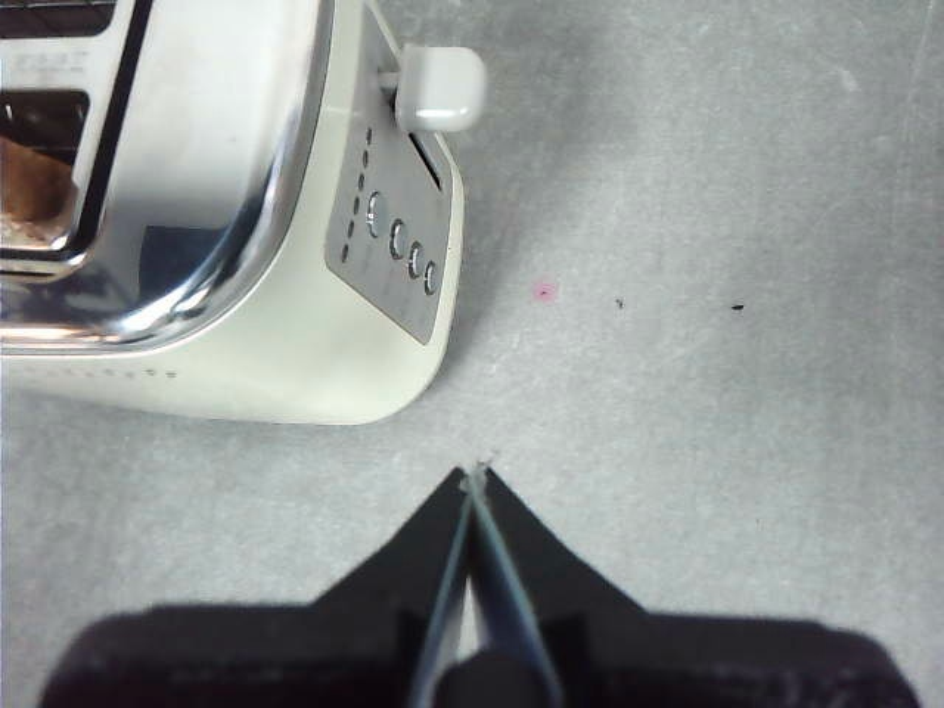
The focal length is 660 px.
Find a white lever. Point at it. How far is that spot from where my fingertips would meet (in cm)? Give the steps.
Where the fingertips would meet: at (483, 479), depth ≈ 13.4 cm
White lever: at (441, 86), depth ≈ 21.2 cm
Ahead = object depth - fingertip depth = 21.2 - 13.4 = 7.8 cm
Right of the fingertips ≈ -1.3 cm
Down from the fingertips ≈ -11.0 cm
Distance = √(ahead² + right² + down²) = √(7.8² + (-1.3)² + (-11.0)²) = 13.5 cm
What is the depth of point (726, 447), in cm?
29.9
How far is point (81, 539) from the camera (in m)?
0.356
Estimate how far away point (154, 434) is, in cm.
36.0
